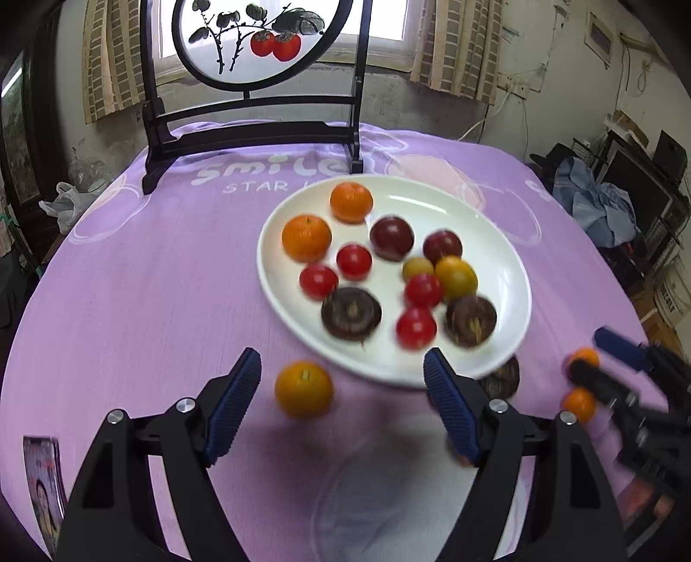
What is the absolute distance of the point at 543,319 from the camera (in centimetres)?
22.5

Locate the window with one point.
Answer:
(380,26)

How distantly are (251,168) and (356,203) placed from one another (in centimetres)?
19.9

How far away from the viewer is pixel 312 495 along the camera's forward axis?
12.7 cm

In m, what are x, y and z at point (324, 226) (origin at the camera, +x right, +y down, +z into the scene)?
(-0.015, -0.050, 0.228)

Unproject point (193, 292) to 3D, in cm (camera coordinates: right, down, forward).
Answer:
(-13.5, 0.7, 21.5)

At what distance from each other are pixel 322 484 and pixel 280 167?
1.253 feet

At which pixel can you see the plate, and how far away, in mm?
[496,241], 259 mm

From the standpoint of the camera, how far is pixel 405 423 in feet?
0.531

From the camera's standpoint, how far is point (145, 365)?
0.165 meters

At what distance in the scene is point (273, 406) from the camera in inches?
6.44

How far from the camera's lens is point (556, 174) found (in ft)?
2.451

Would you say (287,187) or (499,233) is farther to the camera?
(287,187)

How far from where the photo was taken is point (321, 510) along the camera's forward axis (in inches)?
4.75

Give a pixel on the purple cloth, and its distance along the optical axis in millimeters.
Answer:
[151, 281], 216 millimeters

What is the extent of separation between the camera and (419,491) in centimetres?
13.0

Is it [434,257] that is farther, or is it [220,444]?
[434,257]

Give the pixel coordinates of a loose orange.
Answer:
(303, 389)

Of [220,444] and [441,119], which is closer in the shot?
[220,444]

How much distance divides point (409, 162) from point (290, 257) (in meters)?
0.285

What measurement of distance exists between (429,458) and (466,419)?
0.110m
